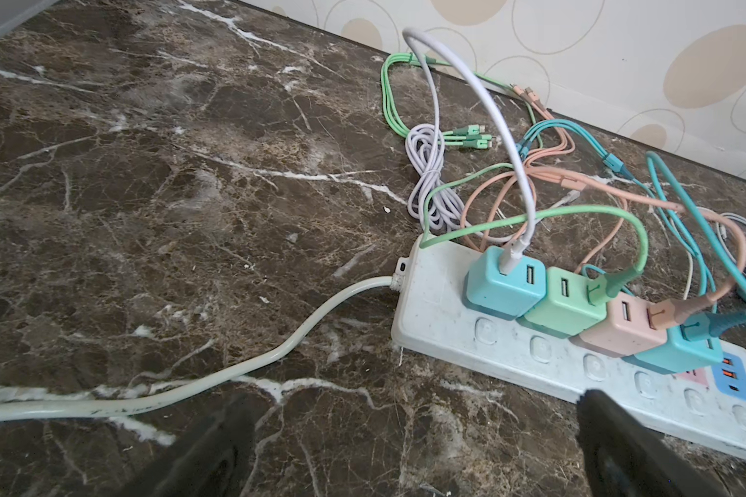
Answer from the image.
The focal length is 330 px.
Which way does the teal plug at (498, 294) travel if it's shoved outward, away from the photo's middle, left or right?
Right
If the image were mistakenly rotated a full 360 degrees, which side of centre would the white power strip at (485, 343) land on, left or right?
Right
